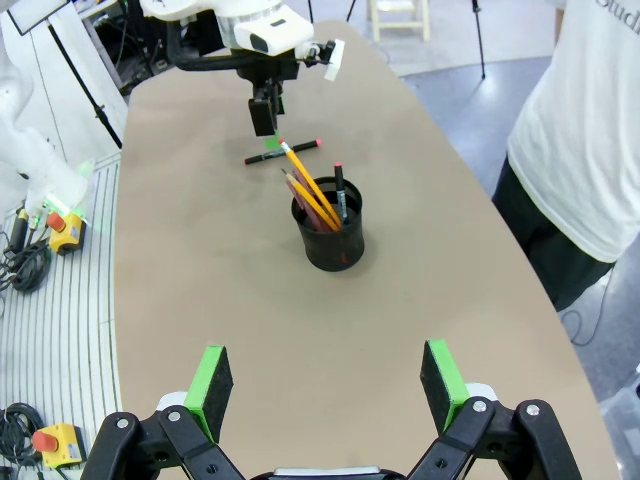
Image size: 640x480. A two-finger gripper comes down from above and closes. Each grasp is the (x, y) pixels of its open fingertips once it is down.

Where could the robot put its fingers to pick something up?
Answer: [[301, 247], [368, 232]]

